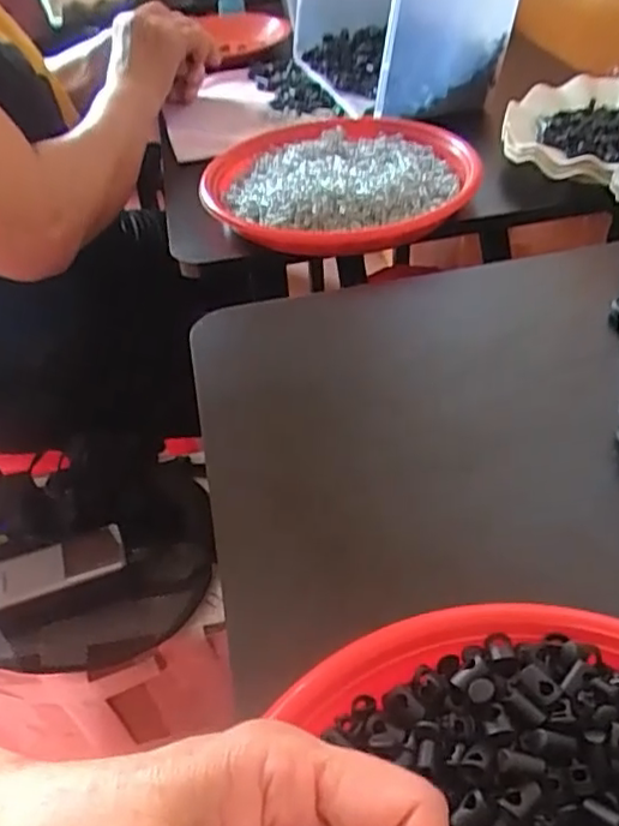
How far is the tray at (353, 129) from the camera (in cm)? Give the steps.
Opposite edges: (199, 186), (479, 186)
Physical span ~ 25.2 cm
Span in pixels = 479 - 199 = 280 px
Focal length ~ 720 px
Distance = focal length * physical span / span in pixels = 720 * 25.2 / 280 = 64.8 cm
